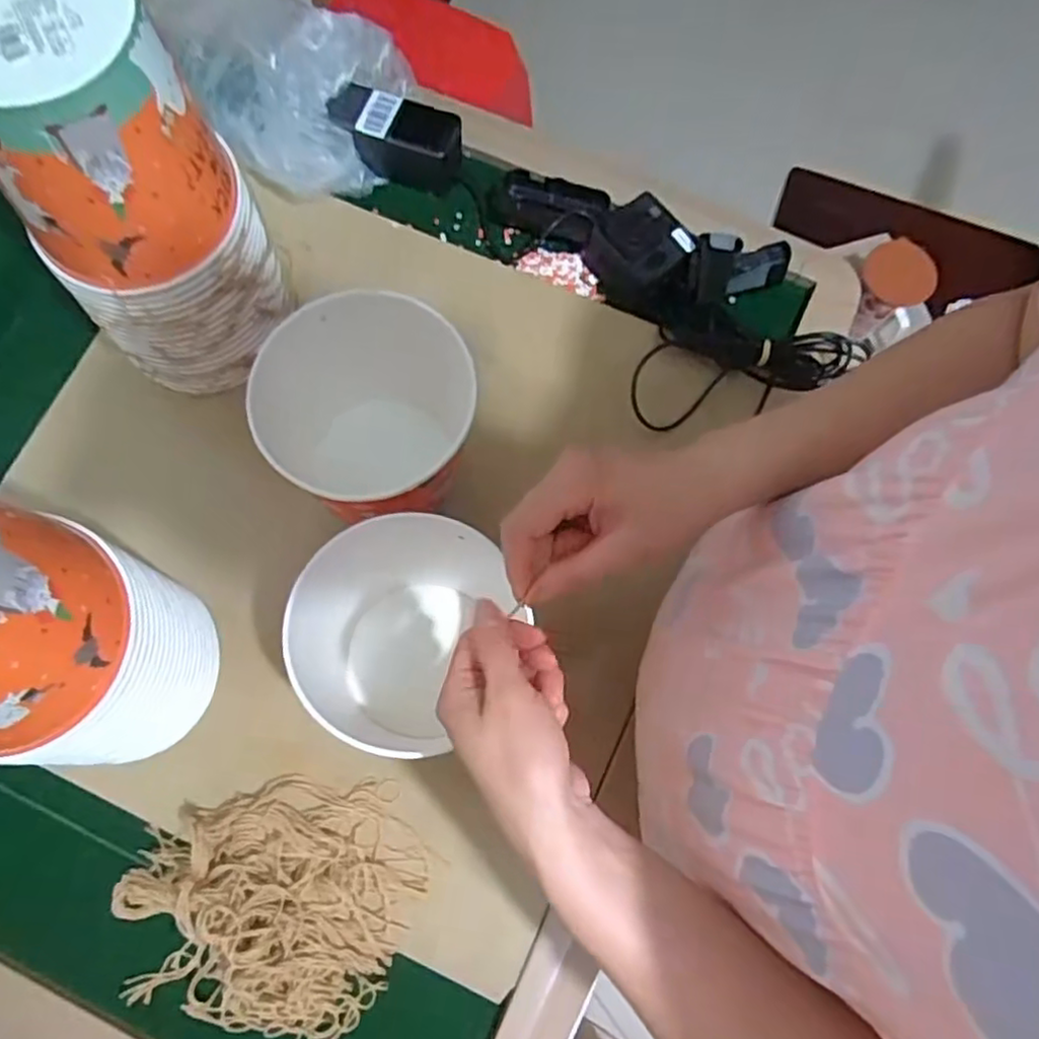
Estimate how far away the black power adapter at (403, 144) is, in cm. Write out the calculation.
Edges: (328, 119), (462, 160)
Real span ≈ 13.8 cm
Span in the image = √((462 − 328)² + (160 − 119)²) = 140 px
Focal length ≈ 680 px
Distance from the camera = focal length × real span ÷ span in the image = 680 × 13.8 ÷ 140 = 67.0 cm
